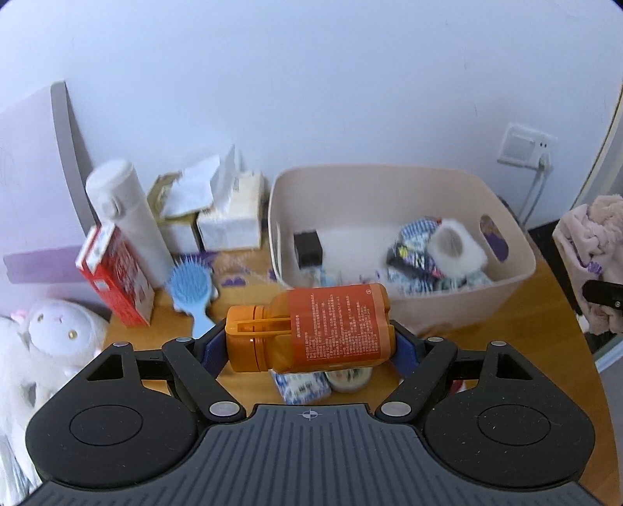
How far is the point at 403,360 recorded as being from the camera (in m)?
0.11

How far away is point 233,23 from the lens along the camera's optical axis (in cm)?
27.3

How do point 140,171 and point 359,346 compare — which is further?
point 140,171

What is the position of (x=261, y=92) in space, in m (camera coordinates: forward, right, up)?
(0.357, -0.075, 0.232)

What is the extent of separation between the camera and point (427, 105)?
420 mm

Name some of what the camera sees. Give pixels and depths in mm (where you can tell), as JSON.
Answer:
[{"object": "white plush toy", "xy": [58, 331]}, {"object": "orange bottle", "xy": [311, 328], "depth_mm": 110}, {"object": "beige bin", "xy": [459, 303]}, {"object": "black cube", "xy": [307, 247], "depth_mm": 381}, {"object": "blue hairbrush", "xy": [191, 290], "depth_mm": 353}]

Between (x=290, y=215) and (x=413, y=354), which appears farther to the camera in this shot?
(x=290, y=215)

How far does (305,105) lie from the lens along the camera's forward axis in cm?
38.7

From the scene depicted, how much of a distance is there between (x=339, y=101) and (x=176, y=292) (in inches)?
13.97

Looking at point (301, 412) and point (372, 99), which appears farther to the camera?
point (372, 99)

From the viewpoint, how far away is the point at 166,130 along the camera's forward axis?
356 millimetres

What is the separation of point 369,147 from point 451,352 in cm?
43.6

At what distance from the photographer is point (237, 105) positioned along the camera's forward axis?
1.187 ft

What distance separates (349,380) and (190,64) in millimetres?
439

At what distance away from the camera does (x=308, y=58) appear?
0.33 m

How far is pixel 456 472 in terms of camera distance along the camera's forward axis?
0.04m

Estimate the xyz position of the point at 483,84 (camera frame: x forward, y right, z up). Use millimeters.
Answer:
(398, 309, 317)

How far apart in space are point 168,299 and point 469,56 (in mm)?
610
